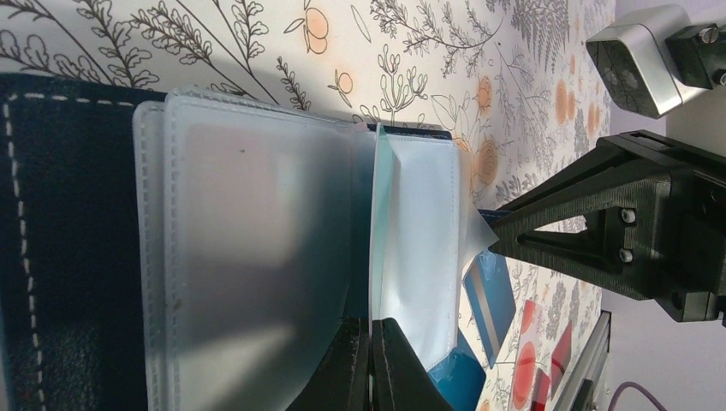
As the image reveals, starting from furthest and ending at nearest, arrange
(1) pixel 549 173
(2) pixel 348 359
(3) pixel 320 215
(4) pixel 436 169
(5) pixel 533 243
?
(1) pixel 549 173
(5) pixel 533 243
(4) pixel 436 169
(3) pixel 320 215
(2) pixel 348 359

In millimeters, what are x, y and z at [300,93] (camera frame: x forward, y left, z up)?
(111, 19, 33)

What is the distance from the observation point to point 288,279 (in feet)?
0.334

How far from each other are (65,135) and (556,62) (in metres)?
0.355

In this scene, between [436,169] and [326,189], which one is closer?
[326,189]

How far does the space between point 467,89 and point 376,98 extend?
78mm

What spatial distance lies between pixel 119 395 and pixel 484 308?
19.9 cm

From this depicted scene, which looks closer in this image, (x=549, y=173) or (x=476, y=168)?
(x=476, y=168)

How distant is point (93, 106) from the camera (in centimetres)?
7.0

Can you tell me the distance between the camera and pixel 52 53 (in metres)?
0.067

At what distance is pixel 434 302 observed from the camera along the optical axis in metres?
0.148

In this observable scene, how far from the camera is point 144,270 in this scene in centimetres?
7.5

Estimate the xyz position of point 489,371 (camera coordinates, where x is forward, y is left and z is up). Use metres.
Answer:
(0.242, -0.082, -0.110)

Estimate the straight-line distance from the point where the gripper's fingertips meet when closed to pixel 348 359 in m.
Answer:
0.027

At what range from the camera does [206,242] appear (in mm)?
83

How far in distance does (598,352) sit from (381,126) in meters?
0.632

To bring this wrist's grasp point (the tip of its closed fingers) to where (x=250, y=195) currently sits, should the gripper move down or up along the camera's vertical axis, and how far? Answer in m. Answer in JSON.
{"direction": "up", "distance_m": 0.037}

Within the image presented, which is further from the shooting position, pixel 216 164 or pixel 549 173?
pixel 549 173

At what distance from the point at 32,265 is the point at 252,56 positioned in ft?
0.220

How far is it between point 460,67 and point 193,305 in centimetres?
16.5

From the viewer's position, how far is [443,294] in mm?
152

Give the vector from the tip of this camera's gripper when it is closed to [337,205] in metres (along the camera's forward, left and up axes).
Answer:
(0.022, 0.010, 0.034)

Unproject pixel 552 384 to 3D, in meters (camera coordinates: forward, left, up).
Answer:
(0.379, -0.194, -0.185)

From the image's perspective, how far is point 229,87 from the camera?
0.308 ft

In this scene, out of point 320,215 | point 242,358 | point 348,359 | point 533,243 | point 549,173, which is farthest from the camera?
point 549,173

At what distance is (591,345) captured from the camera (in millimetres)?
556

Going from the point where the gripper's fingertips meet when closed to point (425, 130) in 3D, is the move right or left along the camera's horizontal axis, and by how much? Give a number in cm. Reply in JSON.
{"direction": "right", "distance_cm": 2.5}
